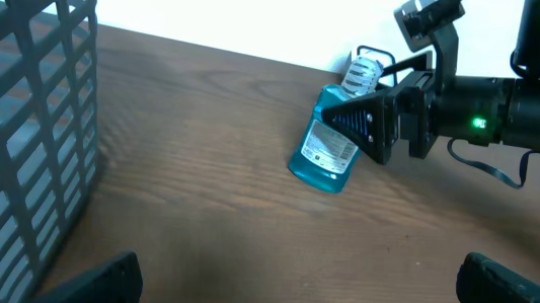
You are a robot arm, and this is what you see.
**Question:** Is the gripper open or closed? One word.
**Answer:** Open

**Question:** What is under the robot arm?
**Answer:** a wooden table

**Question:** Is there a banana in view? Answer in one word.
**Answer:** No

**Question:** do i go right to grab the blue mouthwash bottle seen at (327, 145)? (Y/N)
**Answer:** Y

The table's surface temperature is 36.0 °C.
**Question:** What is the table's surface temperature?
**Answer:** The table's surface temperature is 36.0 °C.

